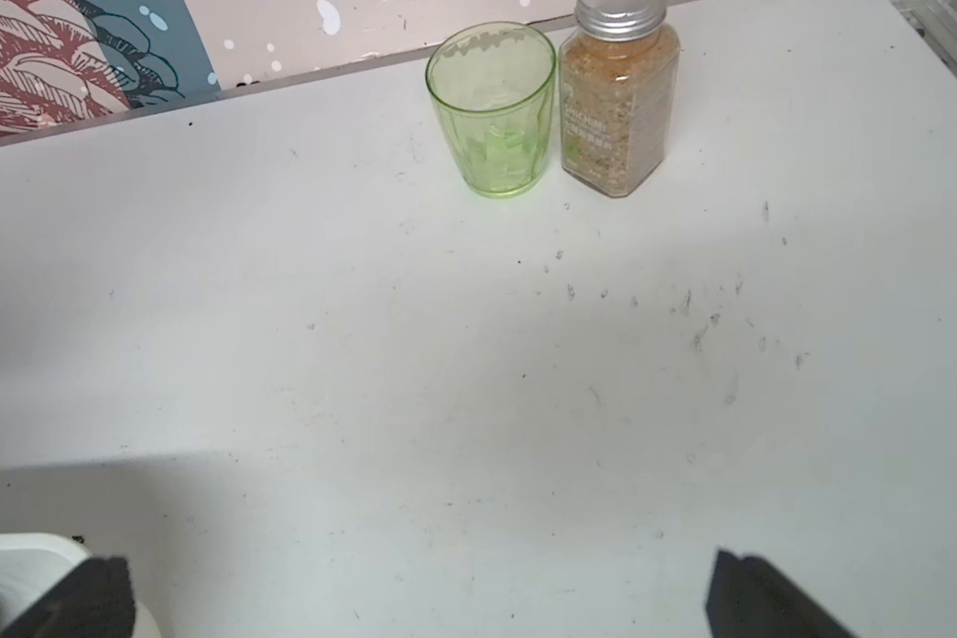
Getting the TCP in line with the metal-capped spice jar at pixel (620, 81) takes ten centimetres right and one centimetre up.
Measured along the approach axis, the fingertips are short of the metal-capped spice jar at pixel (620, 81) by twenty-five centimetres.
